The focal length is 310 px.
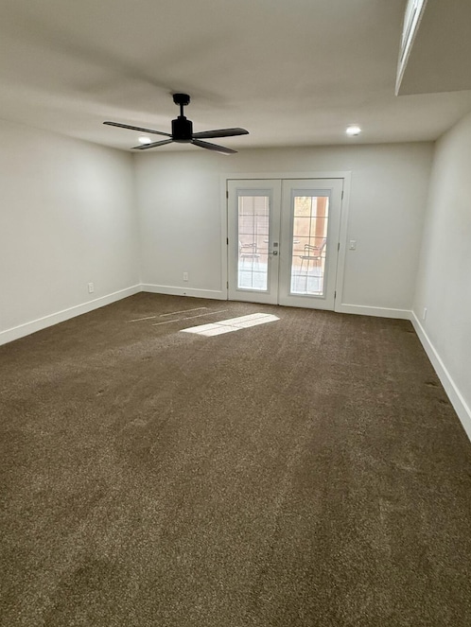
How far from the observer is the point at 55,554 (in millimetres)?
1564

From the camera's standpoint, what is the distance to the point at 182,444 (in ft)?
7.13

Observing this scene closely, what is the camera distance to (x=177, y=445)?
216 cm

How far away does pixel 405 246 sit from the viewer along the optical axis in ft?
13.4

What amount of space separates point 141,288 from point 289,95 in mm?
4224

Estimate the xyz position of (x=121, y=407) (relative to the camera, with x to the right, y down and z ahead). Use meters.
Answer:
(-0.86, 0.69, 2.56)

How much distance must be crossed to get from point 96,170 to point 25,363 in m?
2.81

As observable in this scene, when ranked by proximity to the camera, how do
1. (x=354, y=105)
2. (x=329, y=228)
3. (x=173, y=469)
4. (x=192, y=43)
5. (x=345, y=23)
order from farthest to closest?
(x=329, y=228)
(x=354, y=105)
(x=173, y=469)
(x=192, y=43)
(x=345, y=23)

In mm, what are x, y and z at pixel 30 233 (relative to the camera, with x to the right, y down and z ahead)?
(-2378, -970, 3756)

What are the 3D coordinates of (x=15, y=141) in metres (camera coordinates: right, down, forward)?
(-2.38, -1.89, 3.39)

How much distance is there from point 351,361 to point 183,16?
9.82 ft

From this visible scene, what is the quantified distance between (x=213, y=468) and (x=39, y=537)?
0.86 metres

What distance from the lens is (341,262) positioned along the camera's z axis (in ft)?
14.6

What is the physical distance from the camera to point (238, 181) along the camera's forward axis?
461 cm

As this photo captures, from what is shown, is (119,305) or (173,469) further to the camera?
(119,305)

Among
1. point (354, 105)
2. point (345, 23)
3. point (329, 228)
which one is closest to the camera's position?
point (345, 23)

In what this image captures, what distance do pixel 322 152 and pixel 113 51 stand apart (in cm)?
319

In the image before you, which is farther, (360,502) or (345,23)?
(360,502)

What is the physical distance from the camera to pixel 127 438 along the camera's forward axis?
7.35ft

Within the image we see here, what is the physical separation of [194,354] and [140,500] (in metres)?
1.72

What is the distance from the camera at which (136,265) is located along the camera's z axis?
5.61 meters

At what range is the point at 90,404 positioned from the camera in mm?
2610

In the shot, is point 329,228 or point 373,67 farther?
point 329,228
